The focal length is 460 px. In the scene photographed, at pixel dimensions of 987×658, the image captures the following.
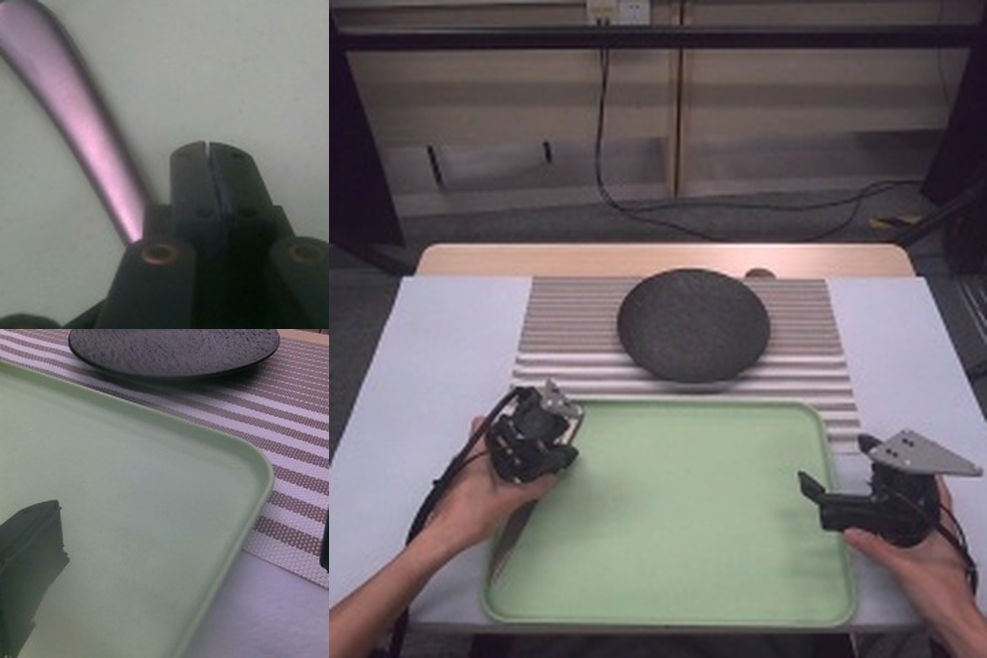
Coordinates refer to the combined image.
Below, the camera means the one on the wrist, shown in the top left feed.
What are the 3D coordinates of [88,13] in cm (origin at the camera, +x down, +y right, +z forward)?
(-4.2, -2.1, 12.6)

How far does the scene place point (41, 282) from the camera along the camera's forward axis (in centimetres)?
11.4

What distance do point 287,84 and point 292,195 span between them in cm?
2.9

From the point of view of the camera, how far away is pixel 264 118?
11.9 centimetres

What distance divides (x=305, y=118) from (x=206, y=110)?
2.6cm

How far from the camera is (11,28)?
0.399ft

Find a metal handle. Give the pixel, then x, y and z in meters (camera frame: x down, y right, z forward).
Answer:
(65, 111), at (-0.014, -0.026, 0.118)

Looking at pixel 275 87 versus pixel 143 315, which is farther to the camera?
pixel 275 87

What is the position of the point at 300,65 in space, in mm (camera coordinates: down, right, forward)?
(-26, 36, 121)

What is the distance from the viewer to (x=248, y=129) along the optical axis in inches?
4.66

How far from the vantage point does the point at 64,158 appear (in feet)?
0.392

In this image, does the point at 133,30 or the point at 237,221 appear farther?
the point at 133,30

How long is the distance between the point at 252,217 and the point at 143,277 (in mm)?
23

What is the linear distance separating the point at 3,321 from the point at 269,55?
93 mm

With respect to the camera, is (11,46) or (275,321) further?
(11,46)

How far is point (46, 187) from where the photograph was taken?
0.118m

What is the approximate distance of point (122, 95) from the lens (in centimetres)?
12.2

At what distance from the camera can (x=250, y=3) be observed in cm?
12.5
